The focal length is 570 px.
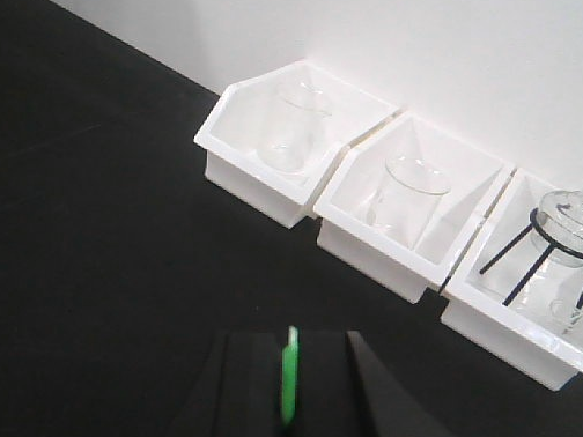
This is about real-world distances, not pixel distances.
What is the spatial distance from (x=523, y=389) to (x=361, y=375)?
52.8 centimetres

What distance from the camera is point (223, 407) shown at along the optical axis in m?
0.093

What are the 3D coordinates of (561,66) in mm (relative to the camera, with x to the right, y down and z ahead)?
(303, -171, 652)

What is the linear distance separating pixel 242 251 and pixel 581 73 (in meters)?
0.424

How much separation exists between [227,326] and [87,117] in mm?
369

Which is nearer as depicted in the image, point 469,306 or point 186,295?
point 186,295

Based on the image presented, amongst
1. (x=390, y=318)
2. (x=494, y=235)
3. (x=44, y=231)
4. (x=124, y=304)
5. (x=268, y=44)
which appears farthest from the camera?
(x=268, y=44)

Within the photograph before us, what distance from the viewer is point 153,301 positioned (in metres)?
0.510

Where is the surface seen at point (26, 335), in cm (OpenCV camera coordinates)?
(-20.6, 9.1, 44.4)

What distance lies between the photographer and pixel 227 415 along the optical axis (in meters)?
0.090

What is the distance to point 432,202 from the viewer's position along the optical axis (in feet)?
2.044

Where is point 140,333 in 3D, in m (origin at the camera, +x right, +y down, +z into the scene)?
(-0.126, 0.097, 0.478)

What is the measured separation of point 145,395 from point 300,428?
37.3 cm

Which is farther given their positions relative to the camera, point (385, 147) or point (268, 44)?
point (268, 44)

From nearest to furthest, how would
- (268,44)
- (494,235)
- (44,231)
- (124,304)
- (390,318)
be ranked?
(124,304)
(44,231)
(390,318)
(494,235)
(268,44)

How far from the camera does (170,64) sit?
91.6cm

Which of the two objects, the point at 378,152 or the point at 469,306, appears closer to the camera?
the point at 469,306

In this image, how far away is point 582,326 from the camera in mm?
583

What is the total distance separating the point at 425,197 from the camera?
617 mm

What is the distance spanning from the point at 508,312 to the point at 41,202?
0.468 meters

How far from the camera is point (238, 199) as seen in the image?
677mm

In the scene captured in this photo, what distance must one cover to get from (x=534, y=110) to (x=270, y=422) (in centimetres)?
68.0

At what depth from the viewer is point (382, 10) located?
725 millimetres
